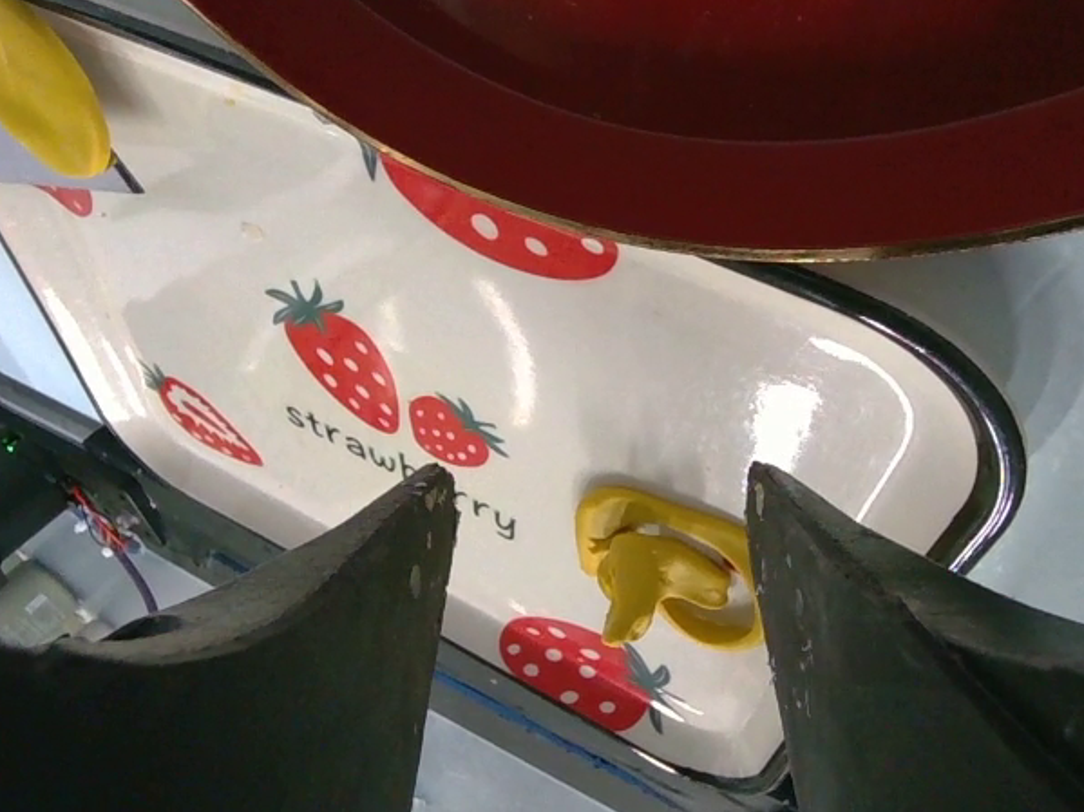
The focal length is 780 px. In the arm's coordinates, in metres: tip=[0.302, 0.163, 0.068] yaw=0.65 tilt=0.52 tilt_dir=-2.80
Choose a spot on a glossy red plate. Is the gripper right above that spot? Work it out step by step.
Glossy red plate: at (811, 102)
Going straight down, the gripper lands at: (704, 328)
Error right in the picture ≈ 0.016 m
Error up in the picture ≈ 0.058 m
Picture right, in the arm's axes = (cos(yaw), sin(yaw)) = (cos(0.65), sin(0.65)) = (0.796, 0.605)
Picture up, in the arm's axes = (-sin(yaw), cos(yaw)) = (-0.605, 0.796)
Move = error right * picture right + error up * picture up = 0.016 * (0.796, 0.605) + 0.058 * (-0.605, 0.796) = (-0.022, 0.056) m
Target = tip + move = (0.302, 0.163) + (-0.022, 0.056) = (0.280, 0.219) m
Length of the move = sqrt((-0.022)^2 + 0.056^2) = 0.060 m
Lined up (within 0.02 m)? 0.060 >= 0.02, so no
